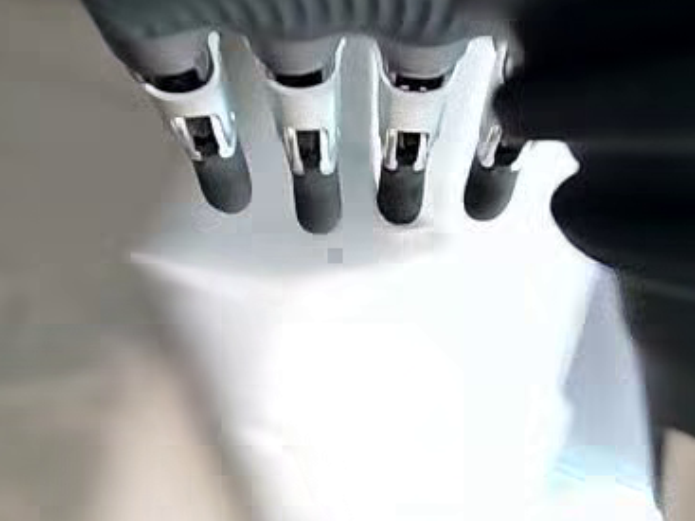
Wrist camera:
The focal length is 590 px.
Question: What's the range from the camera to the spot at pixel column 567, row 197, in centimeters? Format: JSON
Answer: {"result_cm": 7.3}

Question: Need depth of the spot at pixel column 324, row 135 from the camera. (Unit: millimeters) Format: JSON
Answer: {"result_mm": 164}

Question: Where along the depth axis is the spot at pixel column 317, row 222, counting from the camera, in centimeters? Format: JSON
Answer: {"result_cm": 19.7}

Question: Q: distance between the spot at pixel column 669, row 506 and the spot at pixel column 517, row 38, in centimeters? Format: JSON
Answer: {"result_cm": 5.9}

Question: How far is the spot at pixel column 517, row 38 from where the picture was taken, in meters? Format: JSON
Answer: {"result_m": 0.067}

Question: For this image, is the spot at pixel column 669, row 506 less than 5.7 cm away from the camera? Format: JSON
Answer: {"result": false}

